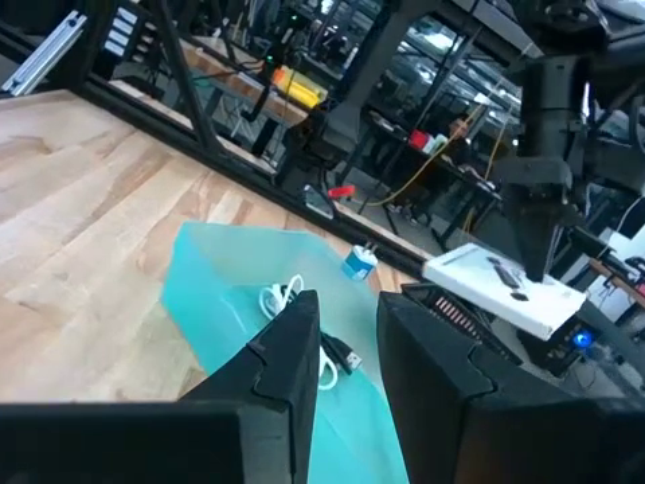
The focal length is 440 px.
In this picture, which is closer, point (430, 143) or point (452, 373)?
point (452, 373)

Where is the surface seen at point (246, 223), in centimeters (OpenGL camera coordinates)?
(-10.1, 2.4, -58.2)

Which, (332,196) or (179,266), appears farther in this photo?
(332,196)

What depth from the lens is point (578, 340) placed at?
3.121 metres

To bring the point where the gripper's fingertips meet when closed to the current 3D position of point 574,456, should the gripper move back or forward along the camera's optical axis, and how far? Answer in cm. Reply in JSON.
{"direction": "back", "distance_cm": 7.0}

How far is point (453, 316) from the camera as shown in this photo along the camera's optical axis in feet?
2.008

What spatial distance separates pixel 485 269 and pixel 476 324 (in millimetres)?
225

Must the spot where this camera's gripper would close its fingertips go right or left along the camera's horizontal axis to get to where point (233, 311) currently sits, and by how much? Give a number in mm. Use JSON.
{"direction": "left", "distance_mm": 72}

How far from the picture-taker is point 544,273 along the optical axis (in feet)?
1.342

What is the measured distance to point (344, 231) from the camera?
72.9cm

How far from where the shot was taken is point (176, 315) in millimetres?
351

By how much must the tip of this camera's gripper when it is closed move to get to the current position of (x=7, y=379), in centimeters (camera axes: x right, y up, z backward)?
(-18.5, -6.0, -13.1)

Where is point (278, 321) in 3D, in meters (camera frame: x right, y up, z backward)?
(-0.009, -0.016, -0.086)

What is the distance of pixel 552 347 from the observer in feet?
10.522

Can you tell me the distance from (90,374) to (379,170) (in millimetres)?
4065

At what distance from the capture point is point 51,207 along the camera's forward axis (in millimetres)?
386

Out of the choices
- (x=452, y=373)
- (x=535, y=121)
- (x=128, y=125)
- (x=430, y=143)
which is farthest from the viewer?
(x=430, y=143)

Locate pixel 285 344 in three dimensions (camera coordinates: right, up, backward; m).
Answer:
(-0.006, -0.018, -0.075)

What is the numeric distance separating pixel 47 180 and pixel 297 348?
0.439 meters

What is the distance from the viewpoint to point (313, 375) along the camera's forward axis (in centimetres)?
8.8

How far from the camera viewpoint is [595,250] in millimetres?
3482

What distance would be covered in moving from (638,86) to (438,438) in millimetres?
399

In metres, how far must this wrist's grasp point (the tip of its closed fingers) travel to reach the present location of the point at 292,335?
0.034

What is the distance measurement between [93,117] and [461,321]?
0.583m

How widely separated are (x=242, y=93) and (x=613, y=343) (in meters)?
2.975

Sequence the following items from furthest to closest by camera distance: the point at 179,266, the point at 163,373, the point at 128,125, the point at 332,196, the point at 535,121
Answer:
the point at 332,196
the point at 128,125
the point at 535,121
the point at 179,266
the point at 163,373
